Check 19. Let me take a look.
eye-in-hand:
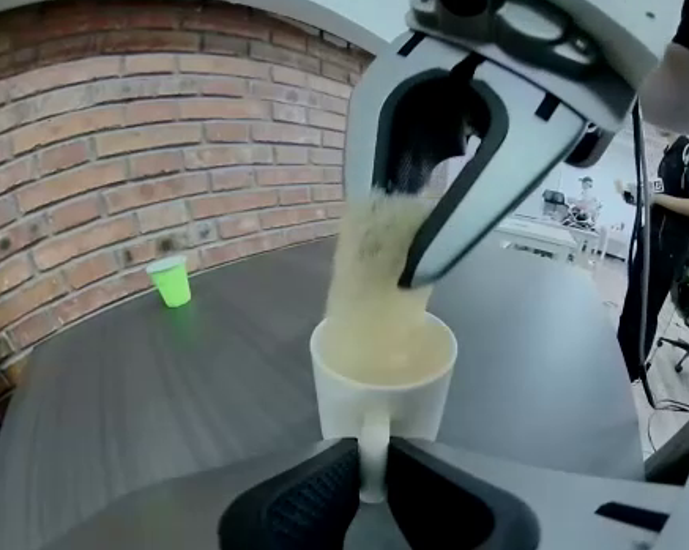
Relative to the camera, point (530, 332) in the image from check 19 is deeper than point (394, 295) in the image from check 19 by 169 mm.
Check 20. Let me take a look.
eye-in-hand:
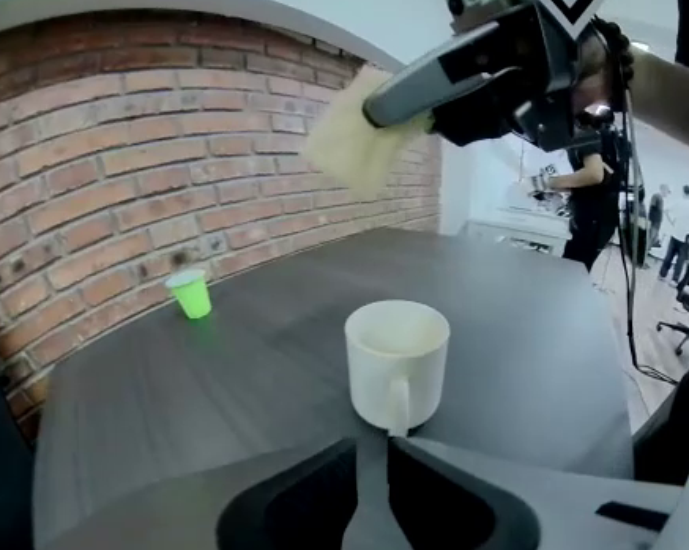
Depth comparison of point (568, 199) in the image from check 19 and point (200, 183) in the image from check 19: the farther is point (568, 199) in the image from check 19.
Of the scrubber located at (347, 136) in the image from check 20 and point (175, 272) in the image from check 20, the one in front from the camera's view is the scrubber located at (347, 136) in the image from check 20.
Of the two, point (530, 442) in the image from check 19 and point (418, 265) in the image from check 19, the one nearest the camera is point (418, 265) in the image from check 19.
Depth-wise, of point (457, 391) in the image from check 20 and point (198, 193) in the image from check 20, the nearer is point (457, 391) in the image from check 20.
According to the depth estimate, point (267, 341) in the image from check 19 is 308 mm from the camera.
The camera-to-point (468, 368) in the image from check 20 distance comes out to 255 mm.
